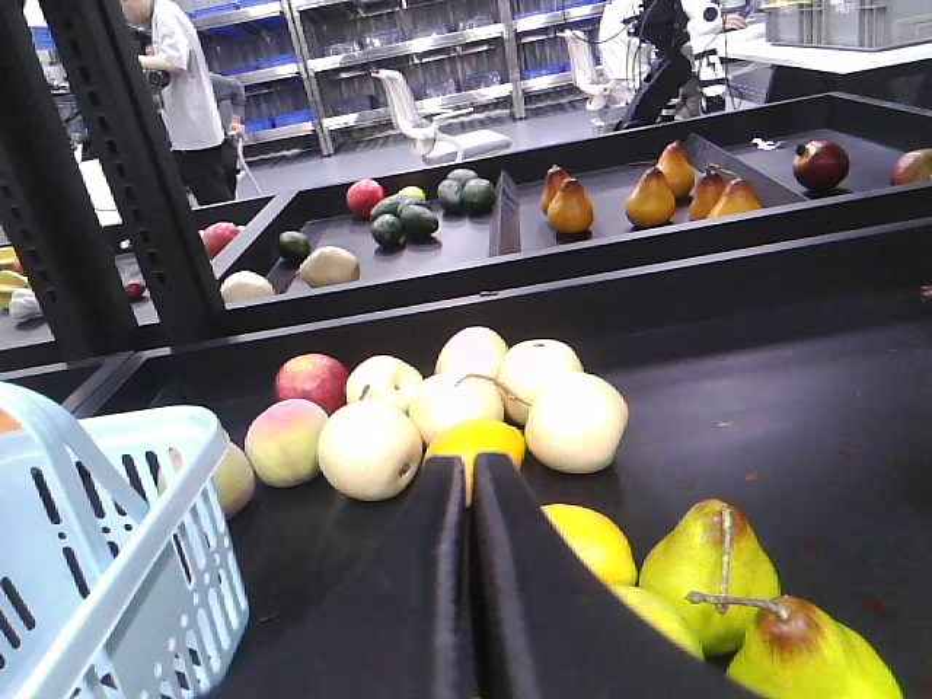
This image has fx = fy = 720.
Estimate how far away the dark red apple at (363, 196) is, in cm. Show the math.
True size: about 8.0 cm
Opposite edges: (351, 209), (378, 182)
Size in pixels = sqrt((378 - 351)^2 + (209 - 182)^2) = 38 px
Distance from the camera = focal length * true size / size in pixels = 720 * 8.0 / 38 = 151.6 cm
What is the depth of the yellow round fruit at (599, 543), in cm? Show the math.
True size: about 6.3 cm
Opposite edges: (563, 504), (634, 581)
Size in pixels = sqrt((634 - 563)^2 + (581 - 504)^2) = 105 px
Distance from the camera = focal length * true size / size in pixels = 720 * 6.3 / 105 = 43.2 cm
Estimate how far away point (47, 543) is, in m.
0.510
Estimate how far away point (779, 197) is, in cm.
103.3
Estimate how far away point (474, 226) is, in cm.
132.8
